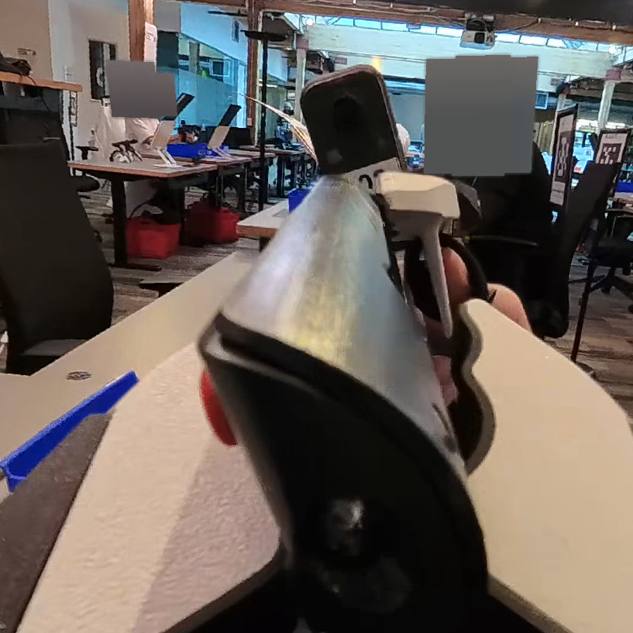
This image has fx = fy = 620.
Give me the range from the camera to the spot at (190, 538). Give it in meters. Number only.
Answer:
0.075
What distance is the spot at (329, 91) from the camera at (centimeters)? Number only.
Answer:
32.6
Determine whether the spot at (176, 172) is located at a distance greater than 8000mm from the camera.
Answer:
No.
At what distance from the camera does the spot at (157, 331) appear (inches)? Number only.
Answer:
48.9
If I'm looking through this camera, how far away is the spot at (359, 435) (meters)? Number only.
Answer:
0.059
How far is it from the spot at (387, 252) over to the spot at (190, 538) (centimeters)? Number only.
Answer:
6.7
